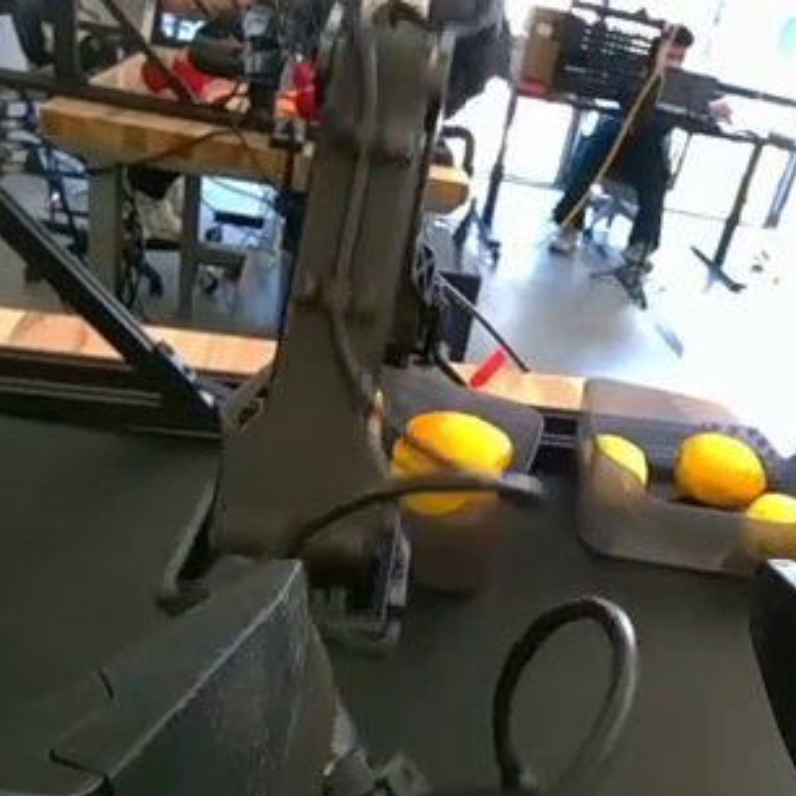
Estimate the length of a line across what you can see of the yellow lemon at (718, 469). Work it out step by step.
Physical size ≈ 7.0 cm
Edge pixels: (677, 462), (766, 479)
Apparent size = √((766 - 677)² + (479 - 462)²) = 91 px
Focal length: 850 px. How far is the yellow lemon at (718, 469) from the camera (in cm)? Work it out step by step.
Depth = focal length × physical size / apparent size = 850 × 7.0 / 91 = 65.4 cm
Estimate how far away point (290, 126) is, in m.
1.59
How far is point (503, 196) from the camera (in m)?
4.38
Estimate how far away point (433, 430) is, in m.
0.58
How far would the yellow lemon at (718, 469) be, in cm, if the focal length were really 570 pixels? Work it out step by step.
Depth = focal length × physical size / apparent size = 570 × 7.0 / 91 = 43.8 cm
